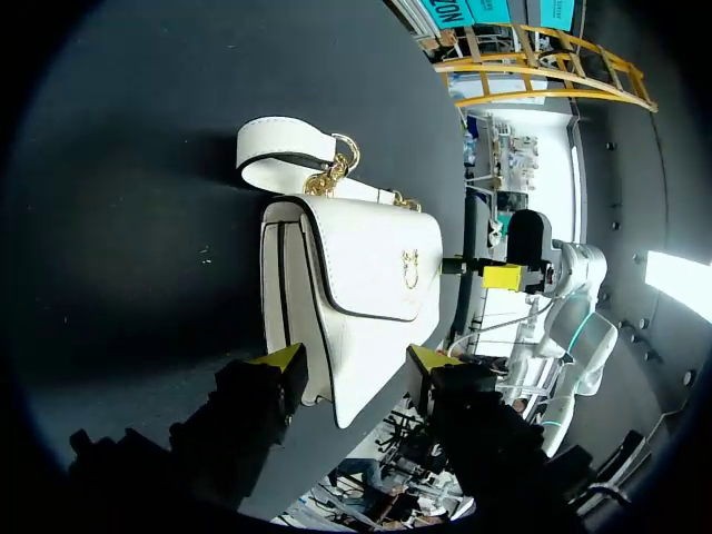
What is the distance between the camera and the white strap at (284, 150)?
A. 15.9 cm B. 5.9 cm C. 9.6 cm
C. 9.6 cm
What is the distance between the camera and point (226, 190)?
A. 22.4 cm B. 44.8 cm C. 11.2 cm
C. 11.2 cm
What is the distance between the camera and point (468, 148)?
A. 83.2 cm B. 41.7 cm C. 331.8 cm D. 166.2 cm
C. 331.8 cm
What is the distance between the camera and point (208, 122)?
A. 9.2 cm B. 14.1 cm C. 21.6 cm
A. 9.2 cm
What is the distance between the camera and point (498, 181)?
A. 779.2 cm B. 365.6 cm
B. 365.6 cm
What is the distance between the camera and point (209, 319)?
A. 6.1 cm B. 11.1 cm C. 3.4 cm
B. 11.1 cm
